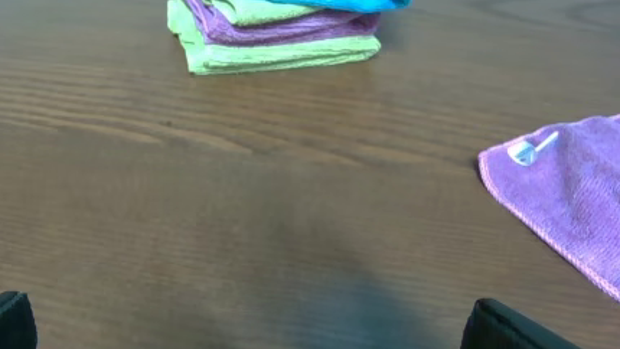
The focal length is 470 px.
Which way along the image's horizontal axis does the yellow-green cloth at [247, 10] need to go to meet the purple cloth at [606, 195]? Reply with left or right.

right

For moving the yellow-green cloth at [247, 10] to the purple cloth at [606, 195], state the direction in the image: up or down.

down

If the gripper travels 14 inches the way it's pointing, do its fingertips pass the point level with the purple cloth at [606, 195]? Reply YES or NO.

YES

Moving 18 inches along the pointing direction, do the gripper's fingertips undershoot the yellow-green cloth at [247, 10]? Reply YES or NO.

NO

